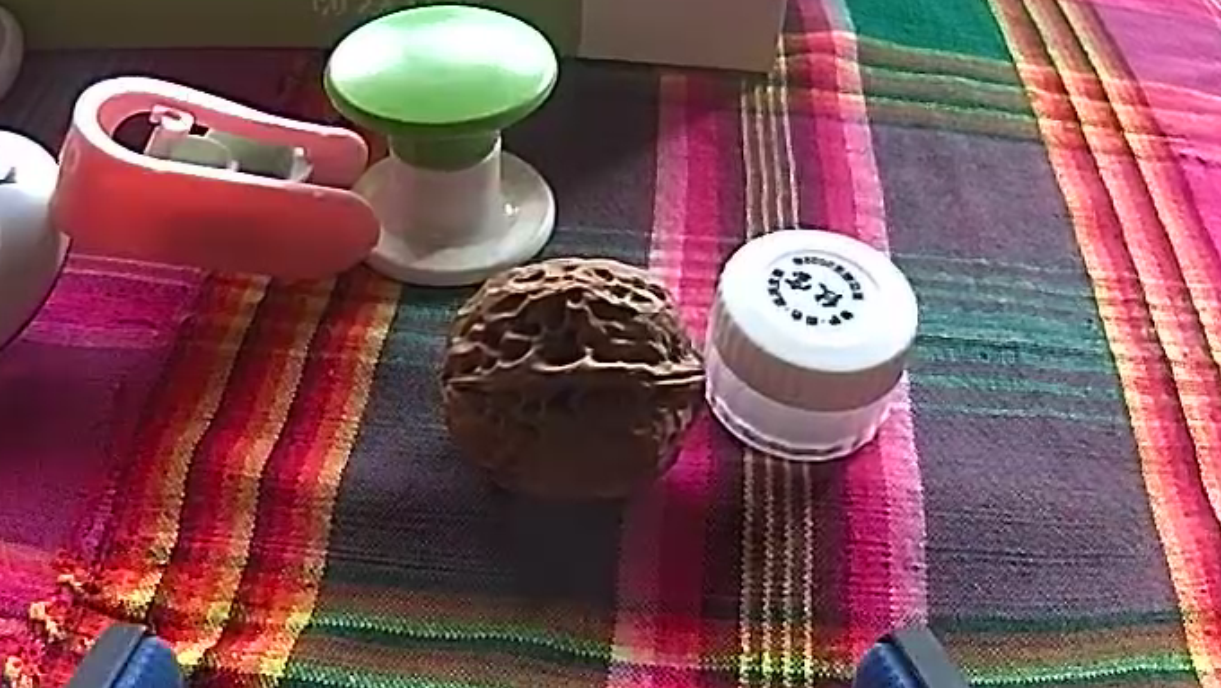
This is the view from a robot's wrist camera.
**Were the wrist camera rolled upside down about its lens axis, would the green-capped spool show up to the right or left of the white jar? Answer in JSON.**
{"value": "right"}

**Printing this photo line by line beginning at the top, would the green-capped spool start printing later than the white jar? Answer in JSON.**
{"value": "no"}

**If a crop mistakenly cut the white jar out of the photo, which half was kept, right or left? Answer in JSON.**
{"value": "left"}

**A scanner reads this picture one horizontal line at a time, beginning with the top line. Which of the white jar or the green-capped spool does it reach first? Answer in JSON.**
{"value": "the green-capped spool"}

